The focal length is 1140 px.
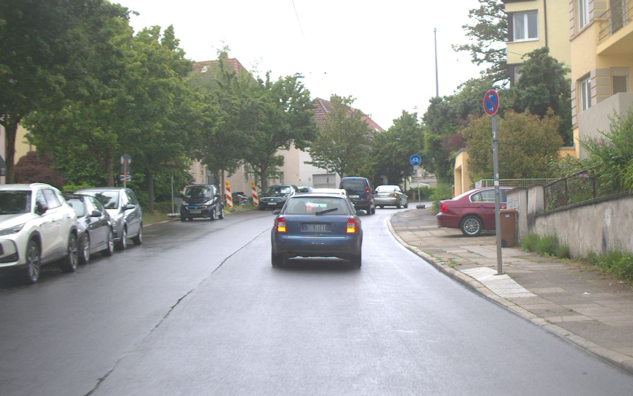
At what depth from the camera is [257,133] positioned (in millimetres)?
63516

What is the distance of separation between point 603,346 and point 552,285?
609 centimetres

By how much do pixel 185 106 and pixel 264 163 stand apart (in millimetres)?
22309

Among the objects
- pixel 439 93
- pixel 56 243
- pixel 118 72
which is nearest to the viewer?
pixel 56 243

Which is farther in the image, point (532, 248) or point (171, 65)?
point (171, 65)

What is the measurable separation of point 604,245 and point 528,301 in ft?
16.0

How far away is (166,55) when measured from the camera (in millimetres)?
42753

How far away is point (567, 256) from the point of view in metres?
21.9

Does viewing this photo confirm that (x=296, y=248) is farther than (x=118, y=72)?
No

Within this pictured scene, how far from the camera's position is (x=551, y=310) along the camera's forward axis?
47.5ft

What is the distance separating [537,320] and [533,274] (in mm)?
5051

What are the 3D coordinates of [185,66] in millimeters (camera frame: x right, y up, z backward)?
(-5524, 5497, -48264)

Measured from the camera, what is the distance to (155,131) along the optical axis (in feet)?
152

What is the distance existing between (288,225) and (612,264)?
19.1 ft

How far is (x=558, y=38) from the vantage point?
65036mm

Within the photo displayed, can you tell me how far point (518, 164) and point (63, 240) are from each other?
19.5 metres

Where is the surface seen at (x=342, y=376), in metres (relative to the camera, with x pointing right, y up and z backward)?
(0.21, -1.41, -9.09)

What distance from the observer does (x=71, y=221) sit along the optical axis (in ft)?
67.9

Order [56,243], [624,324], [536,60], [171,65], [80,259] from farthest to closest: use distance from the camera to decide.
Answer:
[536,60]
[171,65]
[80,259]
[56,243]
[624,324]

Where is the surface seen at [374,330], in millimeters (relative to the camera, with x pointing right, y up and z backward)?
(613, -1386, -12093)

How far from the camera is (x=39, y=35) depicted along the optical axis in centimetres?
2263

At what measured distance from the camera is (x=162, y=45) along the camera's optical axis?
4792 cm
